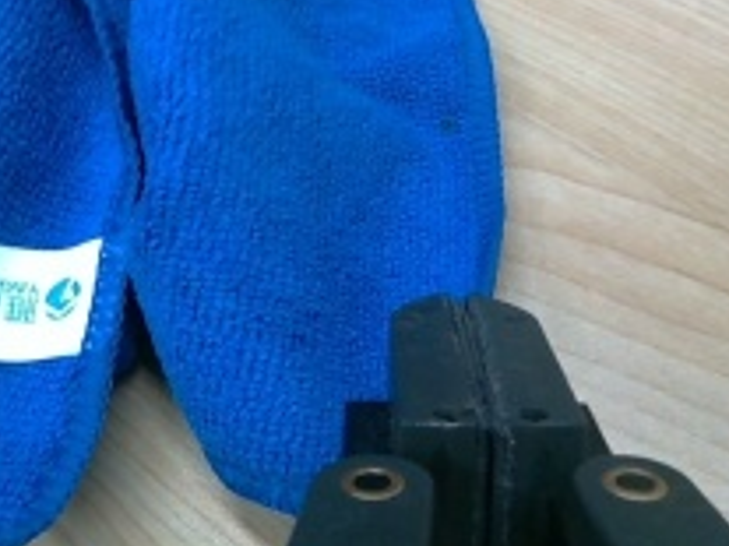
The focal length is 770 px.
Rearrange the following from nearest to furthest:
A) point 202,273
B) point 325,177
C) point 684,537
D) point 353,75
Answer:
point 684,537 → point 202,273 → point 325,177 → point 353,75

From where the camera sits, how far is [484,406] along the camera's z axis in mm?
81

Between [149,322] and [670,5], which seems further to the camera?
[670,5]

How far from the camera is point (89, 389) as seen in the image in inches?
5.31

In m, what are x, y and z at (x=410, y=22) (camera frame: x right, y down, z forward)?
(0.011, -0.058, 0.179)

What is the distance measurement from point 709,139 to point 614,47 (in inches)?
1.31

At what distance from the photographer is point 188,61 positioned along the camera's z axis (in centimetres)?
14.7

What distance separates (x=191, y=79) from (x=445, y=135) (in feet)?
0.172

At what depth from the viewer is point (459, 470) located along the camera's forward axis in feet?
0.251

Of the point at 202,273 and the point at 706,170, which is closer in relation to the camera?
the point at 202,273

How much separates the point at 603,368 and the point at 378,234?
0.048m

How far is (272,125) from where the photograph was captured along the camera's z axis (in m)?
0.142

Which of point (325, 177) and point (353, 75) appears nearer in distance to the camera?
point (325, 177)

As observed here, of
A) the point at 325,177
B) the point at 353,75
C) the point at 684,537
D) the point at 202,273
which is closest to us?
the point at 684,537

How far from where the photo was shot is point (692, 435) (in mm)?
128

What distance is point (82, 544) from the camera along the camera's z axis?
13.3 centimetres

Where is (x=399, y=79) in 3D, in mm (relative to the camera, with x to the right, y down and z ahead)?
(8, -42, 169)

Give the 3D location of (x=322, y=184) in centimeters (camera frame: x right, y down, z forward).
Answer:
(-0.8, -1.6, 14.1)

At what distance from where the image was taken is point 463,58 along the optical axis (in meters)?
0.172

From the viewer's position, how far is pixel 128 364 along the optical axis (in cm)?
14.9

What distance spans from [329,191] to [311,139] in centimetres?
1.2

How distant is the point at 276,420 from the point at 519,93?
101mm

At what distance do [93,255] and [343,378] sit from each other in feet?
0.196
